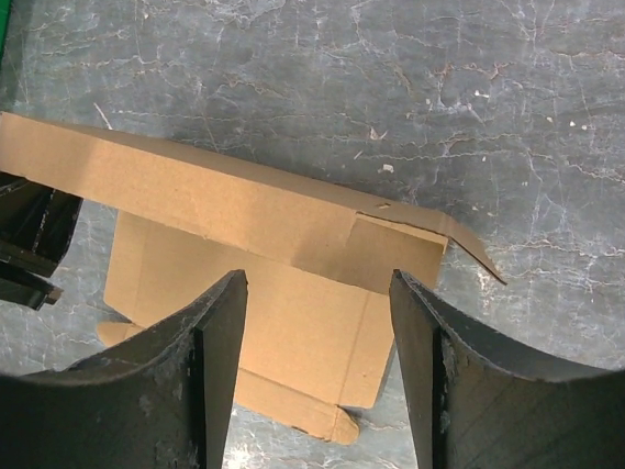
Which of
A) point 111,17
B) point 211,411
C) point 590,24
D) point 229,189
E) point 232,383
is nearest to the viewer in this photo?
point 211,411

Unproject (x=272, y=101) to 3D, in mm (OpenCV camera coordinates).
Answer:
(-29, -98, 317)

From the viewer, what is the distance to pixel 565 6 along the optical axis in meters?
0.25

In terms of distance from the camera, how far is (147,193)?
0.652ft

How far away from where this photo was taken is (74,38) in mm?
365

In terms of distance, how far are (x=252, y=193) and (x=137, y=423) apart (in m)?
0.13

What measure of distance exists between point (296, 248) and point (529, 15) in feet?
0.71

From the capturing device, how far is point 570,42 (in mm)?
255

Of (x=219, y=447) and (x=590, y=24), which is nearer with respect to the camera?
(x=219, y=447)

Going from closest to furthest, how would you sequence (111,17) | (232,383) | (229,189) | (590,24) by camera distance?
1. (232,383)
2. (229,189)
3. (590,24)
4. (111,17)

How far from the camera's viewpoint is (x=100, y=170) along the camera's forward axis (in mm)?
206

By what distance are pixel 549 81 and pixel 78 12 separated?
0.37 meters

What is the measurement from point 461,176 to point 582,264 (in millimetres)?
94

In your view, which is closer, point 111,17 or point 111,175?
point 111,175

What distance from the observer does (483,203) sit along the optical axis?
0.28m

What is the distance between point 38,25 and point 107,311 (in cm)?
25.7

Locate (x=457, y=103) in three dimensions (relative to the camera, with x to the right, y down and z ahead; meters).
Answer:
(0.096, -0.086, 0.279)

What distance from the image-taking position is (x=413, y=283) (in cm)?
12.9

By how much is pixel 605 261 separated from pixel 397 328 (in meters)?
0.20

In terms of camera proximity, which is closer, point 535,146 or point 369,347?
point 535,146

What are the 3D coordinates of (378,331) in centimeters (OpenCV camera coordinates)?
(4.8, 6.9, 30.9)

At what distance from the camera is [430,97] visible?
0.28 meters

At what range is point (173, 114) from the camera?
34.4cm
